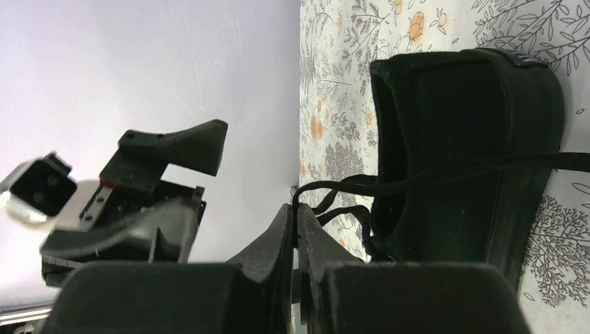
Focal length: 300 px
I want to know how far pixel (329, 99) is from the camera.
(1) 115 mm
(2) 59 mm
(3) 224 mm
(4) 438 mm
4
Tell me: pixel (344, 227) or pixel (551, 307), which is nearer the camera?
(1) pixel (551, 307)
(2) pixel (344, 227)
1
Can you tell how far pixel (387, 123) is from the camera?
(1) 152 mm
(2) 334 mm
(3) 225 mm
1
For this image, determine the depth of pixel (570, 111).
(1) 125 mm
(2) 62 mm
1
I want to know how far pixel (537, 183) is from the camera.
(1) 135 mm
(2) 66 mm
1
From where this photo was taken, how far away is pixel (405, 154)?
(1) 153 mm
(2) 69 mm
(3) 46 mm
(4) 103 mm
1
